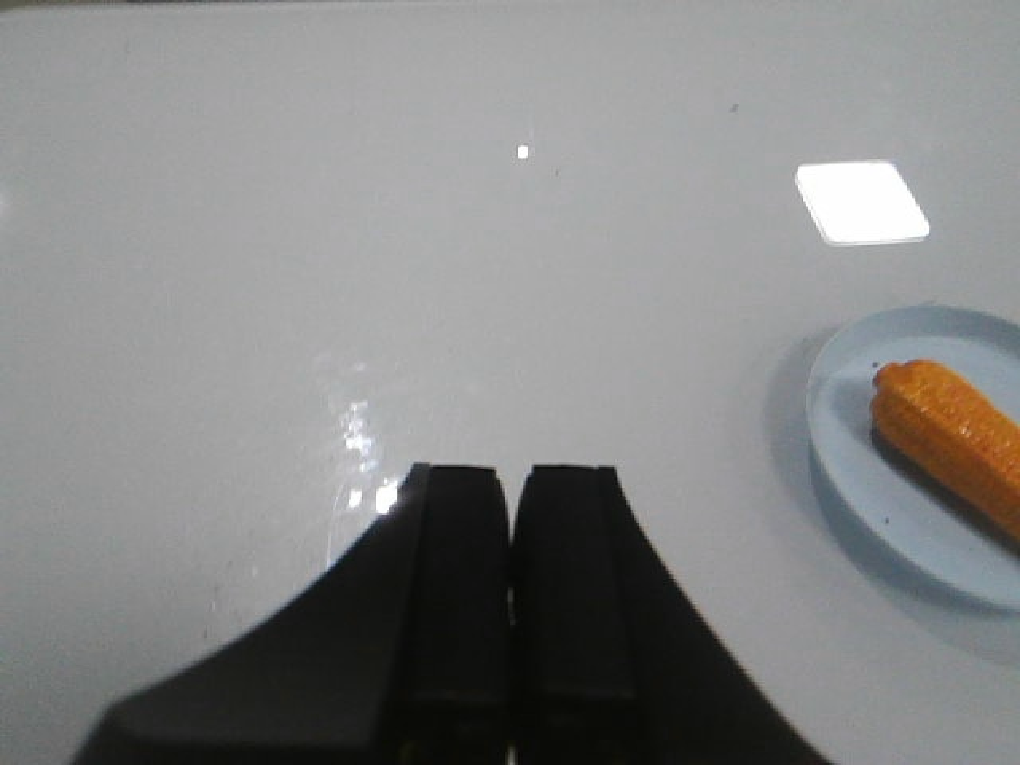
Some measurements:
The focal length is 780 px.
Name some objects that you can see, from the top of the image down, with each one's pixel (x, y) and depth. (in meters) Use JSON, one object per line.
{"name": "white square", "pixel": [851, 203], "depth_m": 0.566}
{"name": "light blue plate", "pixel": [920, 523], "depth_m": 0.401}

